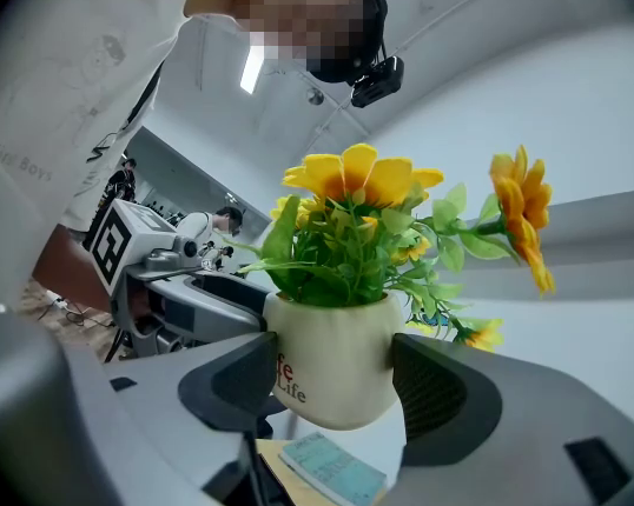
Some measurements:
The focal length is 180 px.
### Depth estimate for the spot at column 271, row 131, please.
~2.69 m

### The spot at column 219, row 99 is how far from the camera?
~2.57 m

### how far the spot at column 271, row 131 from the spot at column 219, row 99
~1.39 m

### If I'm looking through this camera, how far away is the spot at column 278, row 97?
~2.00 m

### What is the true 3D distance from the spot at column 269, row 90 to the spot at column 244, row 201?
~1.76 m

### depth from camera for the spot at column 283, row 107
~2.15 m

